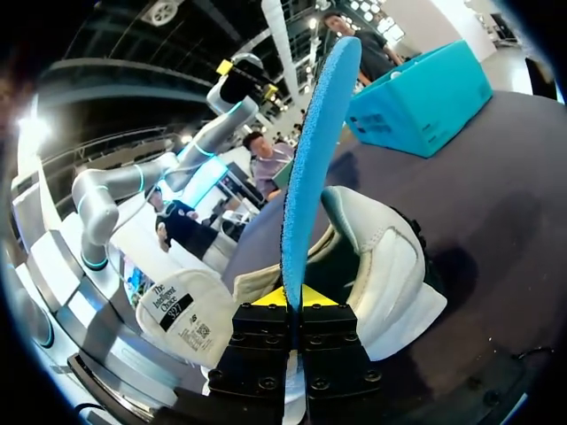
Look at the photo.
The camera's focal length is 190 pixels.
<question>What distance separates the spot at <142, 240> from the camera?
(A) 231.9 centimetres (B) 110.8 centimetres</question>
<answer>A</answer>
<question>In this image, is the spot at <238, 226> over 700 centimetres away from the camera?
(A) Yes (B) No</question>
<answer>B</answer>
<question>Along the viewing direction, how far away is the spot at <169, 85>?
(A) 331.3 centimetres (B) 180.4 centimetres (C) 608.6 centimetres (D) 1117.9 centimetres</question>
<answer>A</answer>
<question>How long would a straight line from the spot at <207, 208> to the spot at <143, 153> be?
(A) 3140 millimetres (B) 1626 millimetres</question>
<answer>A</answer>
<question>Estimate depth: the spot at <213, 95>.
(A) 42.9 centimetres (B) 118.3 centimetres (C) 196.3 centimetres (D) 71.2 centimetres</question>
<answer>A</answer>
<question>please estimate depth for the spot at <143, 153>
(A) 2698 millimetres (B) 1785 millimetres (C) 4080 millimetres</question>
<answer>C</answer>
